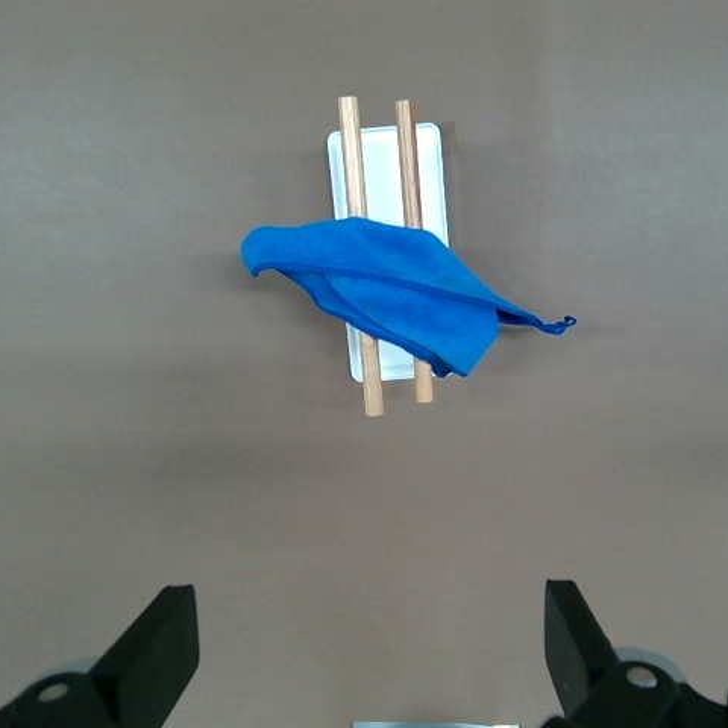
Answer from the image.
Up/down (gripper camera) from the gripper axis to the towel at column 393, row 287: up
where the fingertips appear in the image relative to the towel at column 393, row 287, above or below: below
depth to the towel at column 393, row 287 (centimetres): 43.0
